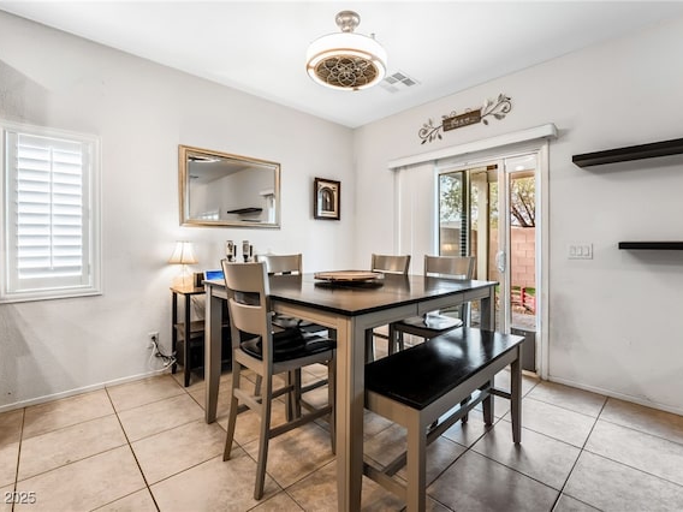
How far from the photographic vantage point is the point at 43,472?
69.1 inches

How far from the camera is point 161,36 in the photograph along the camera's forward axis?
265 centimetres

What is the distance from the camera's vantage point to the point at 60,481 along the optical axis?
169 cm

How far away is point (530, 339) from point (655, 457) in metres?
1.28

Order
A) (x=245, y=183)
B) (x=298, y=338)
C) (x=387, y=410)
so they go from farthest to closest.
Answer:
(x=245, y=183), (x=298, y=338), (x=387, y=410)

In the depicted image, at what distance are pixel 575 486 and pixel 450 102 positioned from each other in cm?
336

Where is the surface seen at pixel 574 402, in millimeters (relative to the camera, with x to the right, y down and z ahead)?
(1747, 1094, 2464)

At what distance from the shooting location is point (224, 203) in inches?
134

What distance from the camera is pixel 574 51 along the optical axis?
8.86ft

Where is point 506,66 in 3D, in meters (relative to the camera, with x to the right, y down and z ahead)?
(1.49, -1.70, 2.97)

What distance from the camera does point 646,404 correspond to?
2.38 metres

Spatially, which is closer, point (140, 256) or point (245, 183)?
point (140, 256)

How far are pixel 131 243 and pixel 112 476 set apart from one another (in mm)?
1798

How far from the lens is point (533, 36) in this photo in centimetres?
254

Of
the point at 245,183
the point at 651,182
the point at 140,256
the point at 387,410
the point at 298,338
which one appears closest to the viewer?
the point at 387,410

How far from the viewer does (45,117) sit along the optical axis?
2.53 meters

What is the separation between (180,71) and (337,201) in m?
2.14

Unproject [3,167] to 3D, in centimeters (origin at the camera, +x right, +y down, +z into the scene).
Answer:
(-230, -60, 237)

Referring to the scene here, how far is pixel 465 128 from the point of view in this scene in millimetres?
3429

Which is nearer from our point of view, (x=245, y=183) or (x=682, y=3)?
(x=682, y=3)

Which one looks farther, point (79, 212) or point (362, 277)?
point (79, 212)

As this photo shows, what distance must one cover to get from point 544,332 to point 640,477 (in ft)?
4.46

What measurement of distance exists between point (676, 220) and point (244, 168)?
363 centimetres
